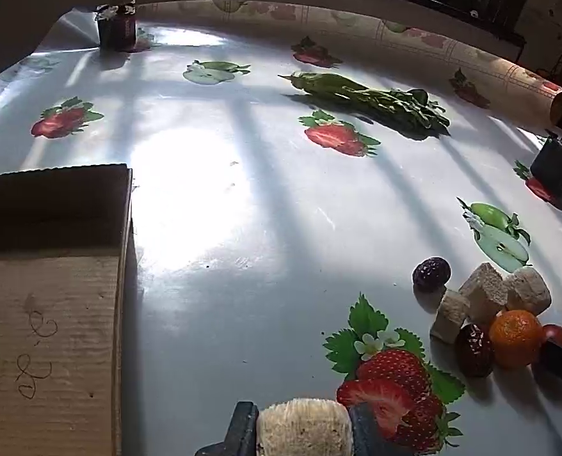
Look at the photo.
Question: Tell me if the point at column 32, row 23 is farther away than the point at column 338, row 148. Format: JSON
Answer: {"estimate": true}

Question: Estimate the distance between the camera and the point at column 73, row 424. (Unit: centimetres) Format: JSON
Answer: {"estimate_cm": 14.0}

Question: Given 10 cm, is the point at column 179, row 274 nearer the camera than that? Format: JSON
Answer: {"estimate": false}

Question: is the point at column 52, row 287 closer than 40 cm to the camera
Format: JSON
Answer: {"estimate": true}

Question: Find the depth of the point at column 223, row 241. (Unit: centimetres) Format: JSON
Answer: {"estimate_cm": 23.9}

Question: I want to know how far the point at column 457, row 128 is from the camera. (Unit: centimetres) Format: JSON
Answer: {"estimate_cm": 46.5}

